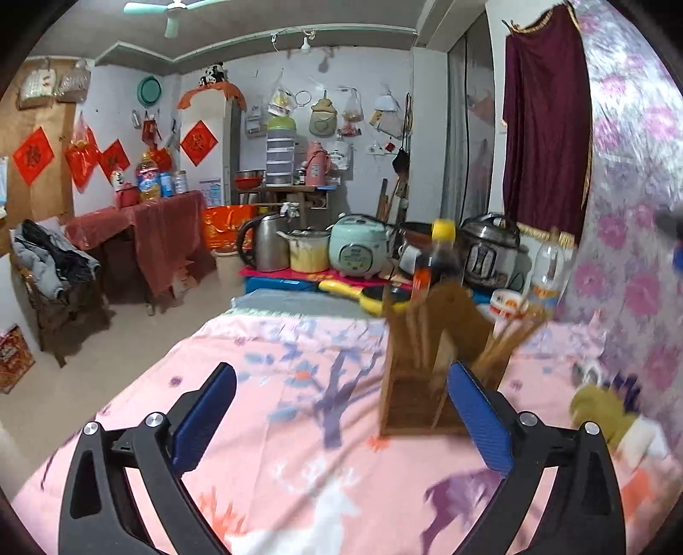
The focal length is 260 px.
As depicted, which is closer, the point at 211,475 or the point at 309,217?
the point at 211,475

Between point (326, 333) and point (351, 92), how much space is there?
2310mm

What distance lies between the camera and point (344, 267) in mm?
929

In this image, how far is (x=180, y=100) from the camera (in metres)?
1.653

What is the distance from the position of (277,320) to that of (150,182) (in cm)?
145.1

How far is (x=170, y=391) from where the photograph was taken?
0.334m

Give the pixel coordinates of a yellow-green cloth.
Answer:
[602, 410]

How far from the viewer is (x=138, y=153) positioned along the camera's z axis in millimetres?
1765

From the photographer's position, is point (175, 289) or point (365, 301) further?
point (175, 289)

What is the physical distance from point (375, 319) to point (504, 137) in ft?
3.571

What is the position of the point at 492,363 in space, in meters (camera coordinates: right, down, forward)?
(0.174, 0.084, 0.262)

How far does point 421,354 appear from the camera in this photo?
260mm

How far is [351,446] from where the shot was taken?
0.942ft

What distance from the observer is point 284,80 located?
1849 mm

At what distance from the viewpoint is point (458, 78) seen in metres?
1.569

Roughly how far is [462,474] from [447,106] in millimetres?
2435

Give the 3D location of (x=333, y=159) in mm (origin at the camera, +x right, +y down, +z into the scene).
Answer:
(-84, -1135, 2070)

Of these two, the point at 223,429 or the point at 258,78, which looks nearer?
the point at 223,429
